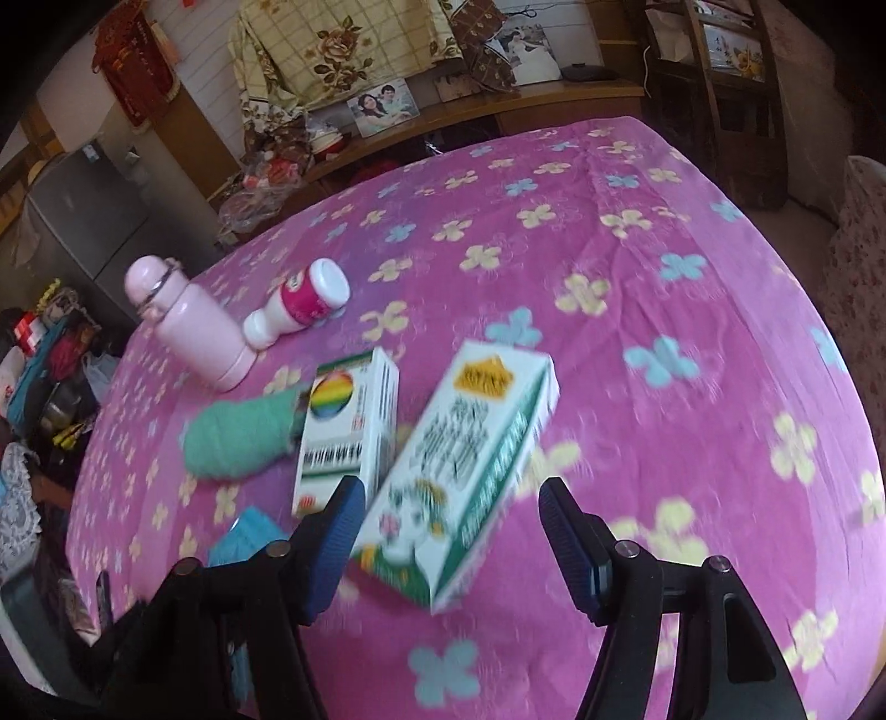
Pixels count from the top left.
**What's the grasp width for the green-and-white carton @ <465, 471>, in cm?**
about 5.1cm

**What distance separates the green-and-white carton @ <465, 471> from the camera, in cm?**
about 13.2cm

